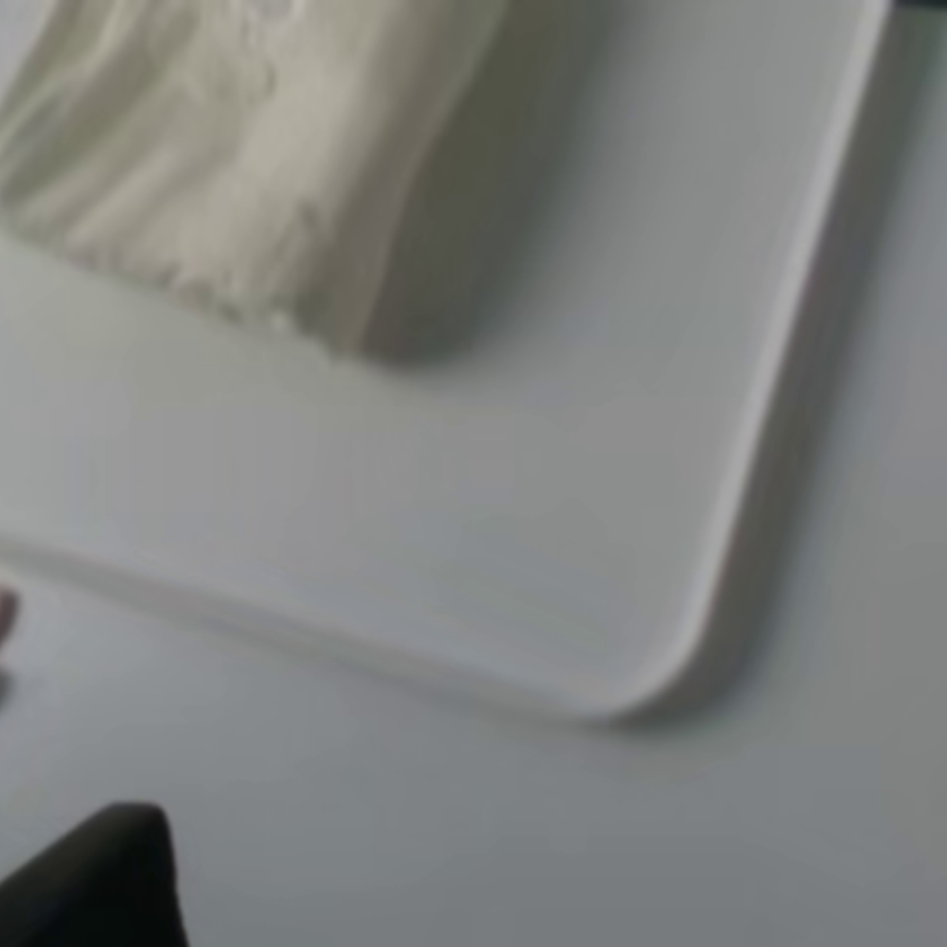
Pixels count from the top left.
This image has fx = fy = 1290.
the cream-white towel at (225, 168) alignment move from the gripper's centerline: 10.0 centimeters left, 2.4 centimeters up
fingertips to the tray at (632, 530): 23.4 centimeters
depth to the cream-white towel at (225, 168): 35.5 centimeters
